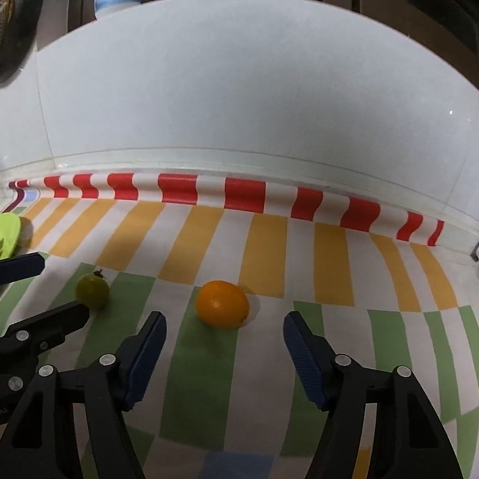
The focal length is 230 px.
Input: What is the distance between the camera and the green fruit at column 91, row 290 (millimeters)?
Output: Somewhere near 145mm.
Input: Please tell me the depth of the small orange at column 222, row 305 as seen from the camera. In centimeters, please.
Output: Estimated at 14.0cm.
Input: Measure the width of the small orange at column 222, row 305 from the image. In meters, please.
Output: Best guess: 0.035m.
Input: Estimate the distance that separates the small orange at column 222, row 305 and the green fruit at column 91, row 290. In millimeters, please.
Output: Just about 97mm.
